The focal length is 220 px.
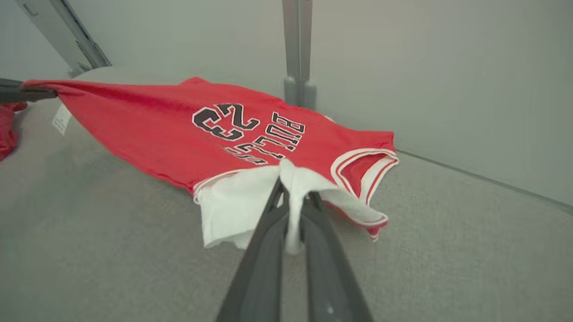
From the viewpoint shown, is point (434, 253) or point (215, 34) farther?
point (215, 34)

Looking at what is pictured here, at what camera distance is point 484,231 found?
0.276 meters

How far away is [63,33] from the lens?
896 mm

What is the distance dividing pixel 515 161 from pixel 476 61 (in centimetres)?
27.9

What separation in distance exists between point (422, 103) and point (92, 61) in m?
1.319

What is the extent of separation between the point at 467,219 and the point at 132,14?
3.378 feet

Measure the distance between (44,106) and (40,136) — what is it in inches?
4.47

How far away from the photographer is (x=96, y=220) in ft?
0.905

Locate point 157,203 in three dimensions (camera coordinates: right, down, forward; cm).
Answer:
(-17.1, 5.8, 29.1)

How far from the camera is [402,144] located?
64.8 cm

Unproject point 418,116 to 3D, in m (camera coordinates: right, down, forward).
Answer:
(0.344, -0.114, 0.571)

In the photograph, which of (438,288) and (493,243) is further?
(493,243)

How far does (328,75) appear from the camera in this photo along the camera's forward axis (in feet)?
1.942

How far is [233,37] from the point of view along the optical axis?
0.629 m

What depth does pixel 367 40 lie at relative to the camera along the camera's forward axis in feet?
1.598

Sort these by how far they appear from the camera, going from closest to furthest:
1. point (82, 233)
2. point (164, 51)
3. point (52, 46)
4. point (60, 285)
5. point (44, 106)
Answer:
1. point (60, 285)
2. point (82, 233)
3. point (44, 106)
4. point (164, 51)
5. point (52, 46)

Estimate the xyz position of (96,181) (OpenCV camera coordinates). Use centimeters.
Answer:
(-27.8, 3.1, 31.4)

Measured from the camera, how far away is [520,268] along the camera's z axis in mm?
249

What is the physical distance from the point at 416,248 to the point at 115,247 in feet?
1.176

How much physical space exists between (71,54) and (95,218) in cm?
111.4

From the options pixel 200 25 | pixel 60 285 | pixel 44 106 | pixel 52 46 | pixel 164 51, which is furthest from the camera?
pixel 52 46

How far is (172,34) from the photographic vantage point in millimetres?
705

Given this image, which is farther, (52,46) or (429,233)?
(52,46)
